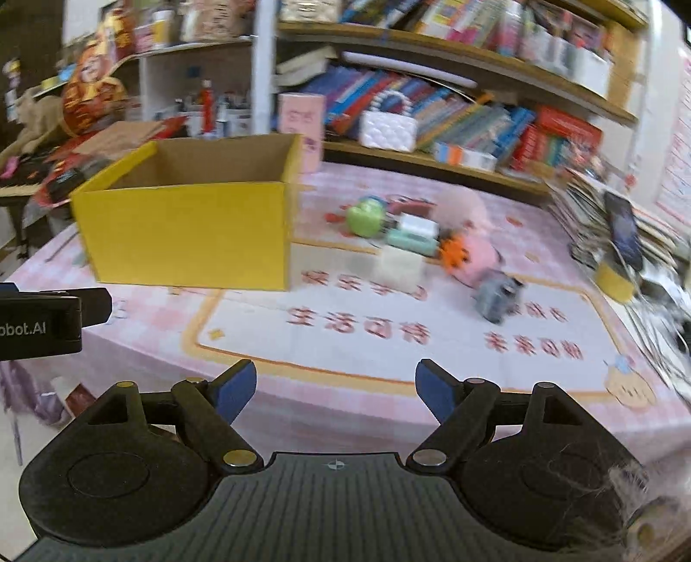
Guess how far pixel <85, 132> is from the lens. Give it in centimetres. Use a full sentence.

Measured from the camera, pixel <85, 132> is 71.2 centimeters away.

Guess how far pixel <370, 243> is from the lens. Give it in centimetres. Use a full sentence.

Measured from the camera, pixel <370, 243> is 42.3 centimeters away.

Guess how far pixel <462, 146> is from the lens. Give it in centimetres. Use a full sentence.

Measured from the camera, pixel <462, 146> is 67.9 centimeters away.

